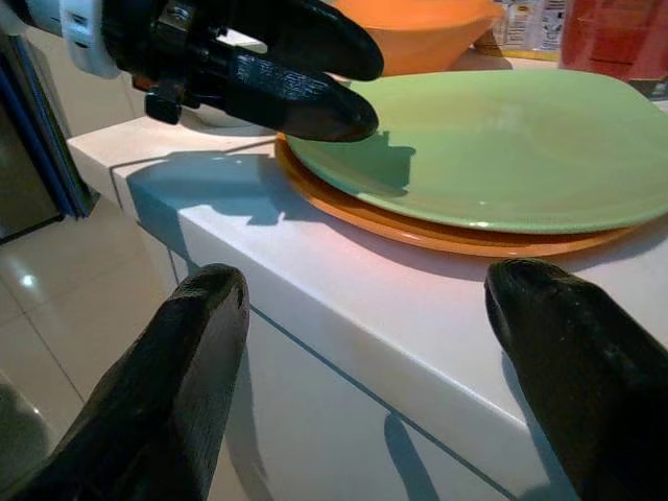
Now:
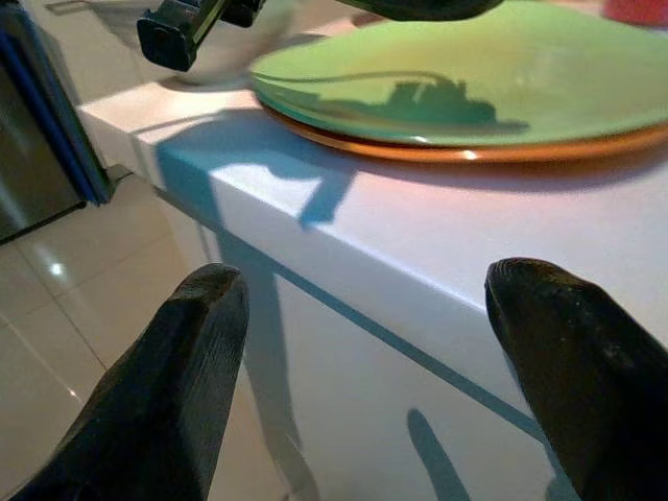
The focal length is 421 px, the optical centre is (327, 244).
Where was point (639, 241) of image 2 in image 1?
hidden
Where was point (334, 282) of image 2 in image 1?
[289, 323]
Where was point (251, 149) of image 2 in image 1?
[220, 191]
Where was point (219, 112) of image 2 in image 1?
[195, 150]
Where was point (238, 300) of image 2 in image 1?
on the gripper
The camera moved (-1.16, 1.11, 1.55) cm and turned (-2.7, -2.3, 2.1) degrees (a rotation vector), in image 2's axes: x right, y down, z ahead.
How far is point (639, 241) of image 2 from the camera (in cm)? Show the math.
Match in image 1: hidden, so can't triangulate
Depth by eye ≈ 13.3 cm
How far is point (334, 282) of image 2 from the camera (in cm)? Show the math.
Match in image 1: (289, 323)
Lens distortion: small
With the camera's turn undone = (289, 323) rotated by (2.7, 2.3, -2.1) degrees = (309, 303)
Shift in x = 309 − 334 = -25 px
Pixels from centre = 309 − 327 = -18 px
Depth = (focal length × move right − pixels from centre × move ahead) ÷ shift = (421 × (-1.16) − (-18) × 1.55) ÷ (-25) = (-488.36 − (-27.9)) ÷ (-25) = -460.46 ÷ (-25) = 18.4 cm
